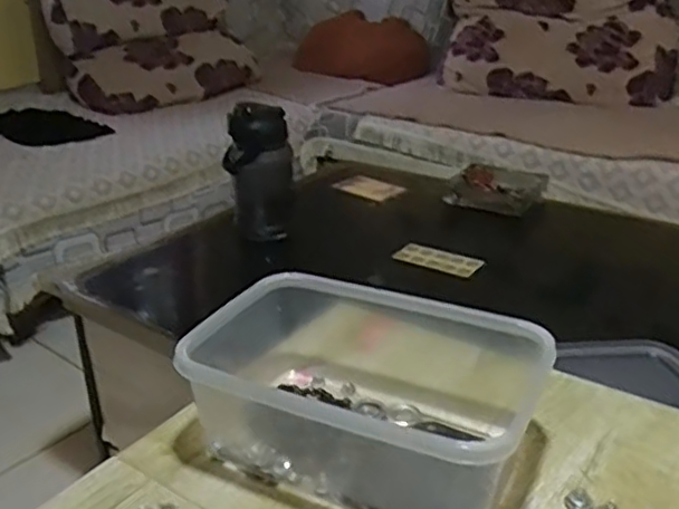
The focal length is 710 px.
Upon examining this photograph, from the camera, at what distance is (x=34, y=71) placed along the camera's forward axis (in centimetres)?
227.5

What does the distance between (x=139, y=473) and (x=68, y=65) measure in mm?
1681

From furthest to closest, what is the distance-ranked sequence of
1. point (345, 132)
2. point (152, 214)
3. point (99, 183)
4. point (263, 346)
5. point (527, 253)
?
1. point (527, 253)
2. point (345, 132)
3. point (152, 214)
4. point (99, 183)
5. point (263, 346)

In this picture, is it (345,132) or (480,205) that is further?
(345,132)

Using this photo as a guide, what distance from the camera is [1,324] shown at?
133.7 centimetres

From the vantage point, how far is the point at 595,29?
80.07 inches

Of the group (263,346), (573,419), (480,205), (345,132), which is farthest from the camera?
(345,132)

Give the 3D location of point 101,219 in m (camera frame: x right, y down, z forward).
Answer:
(-0.509, -0.075, 1.494)

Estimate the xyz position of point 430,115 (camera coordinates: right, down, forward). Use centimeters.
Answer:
(26.0, -39.9, 205.1)

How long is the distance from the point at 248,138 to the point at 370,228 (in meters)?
0.263

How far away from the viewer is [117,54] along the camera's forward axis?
1.889 metres

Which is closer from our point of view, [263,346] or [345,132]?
[263,346]

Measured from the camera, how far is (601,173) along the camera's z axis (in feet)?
5.271

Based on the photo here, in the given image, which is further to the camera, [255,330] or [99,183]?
[99,183]

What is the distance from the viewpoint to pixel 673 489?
1.633 feet

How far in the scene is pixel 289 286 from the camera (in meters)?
0.590

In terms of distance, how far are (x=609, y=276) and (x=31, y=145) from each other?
1745 millimetres

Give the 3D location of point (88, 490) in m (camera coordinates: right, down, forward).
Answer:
(-0.174, 0.164, 0.485)

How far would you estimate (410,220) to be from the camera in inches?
48.36

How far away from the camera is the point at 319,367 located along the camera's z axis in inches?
25.46

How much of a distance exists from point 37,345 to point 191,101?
83.9cm

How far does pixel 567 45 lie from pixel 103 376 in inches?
62.73

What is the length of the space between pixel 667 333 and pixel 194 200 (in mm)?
1587
